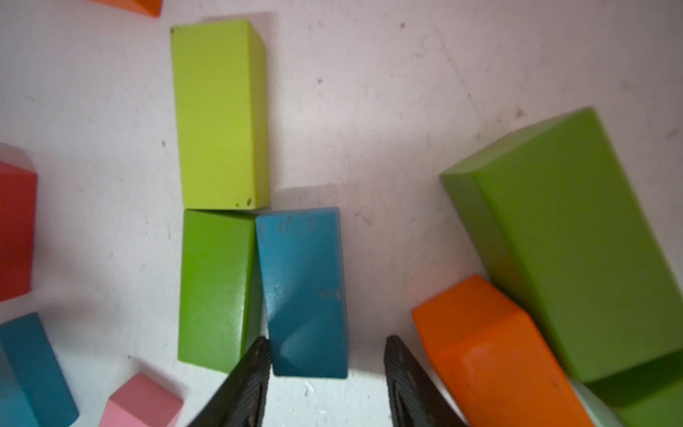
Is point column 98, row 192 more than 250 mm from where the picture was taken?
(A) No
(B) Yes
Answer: (A)
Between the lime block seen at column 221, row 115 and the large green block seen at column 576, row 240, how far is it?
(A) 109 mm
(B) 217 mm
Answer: (A)
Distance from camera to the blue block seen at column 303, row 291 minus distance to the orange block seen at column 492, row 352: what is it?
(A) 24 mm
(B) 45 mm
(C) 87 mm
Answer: (A)
